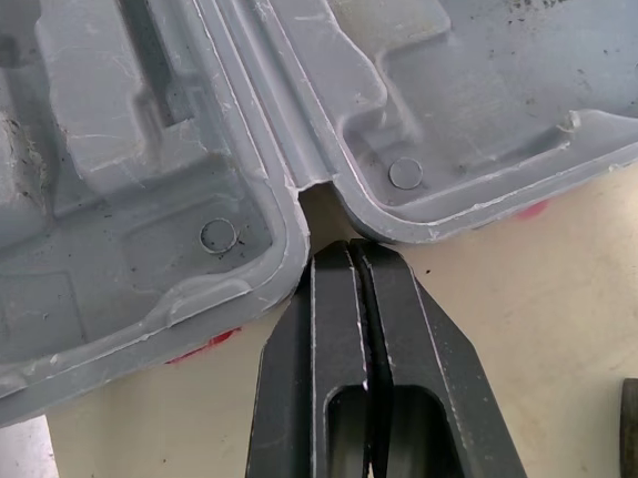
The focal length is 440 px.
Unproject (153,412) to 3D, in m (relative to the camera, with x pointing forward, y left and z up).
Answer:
(0.092, 0.035, -0.037)

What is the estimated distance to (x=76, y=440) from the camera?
92 millimetres

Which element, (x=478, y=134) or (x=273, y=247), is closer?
(x=273, y=247)

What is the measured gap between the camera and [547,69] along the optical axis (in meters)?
0.11

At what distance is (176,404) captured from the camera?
0.09 metres

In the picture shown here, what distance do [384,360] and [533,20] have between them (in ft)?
0.34

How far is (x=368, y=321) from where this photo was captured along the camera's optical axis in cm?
7.0

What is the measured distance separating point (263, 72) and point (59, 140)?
53 millimetres

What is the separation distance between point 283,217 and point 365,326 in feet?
0.08

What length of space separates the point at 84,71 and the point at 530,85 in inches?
4.20

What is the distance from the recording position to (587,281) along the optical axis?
4.25 inches

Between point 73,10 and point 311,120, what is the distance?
64mm

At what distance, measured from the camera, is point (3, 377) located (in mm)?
72

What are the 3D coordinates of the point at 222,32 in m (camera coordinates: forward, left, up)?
(0.092, 0.021, 0.044)

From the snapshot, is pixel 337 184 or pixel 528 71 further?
pixel 528 71

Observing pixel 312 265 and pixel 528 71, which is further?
pixel 528 71

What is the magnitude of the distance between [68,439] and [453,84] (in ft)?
0.40

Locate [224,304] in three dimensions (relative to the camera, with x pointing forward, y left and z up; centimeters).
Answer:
(7.4, 1.6, -1.1)

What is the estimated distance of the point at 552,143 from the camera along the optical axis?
9.4cm

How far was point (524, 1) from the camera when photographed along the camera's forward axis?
116 millimetres

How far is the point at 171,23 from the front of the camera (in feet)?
0.32
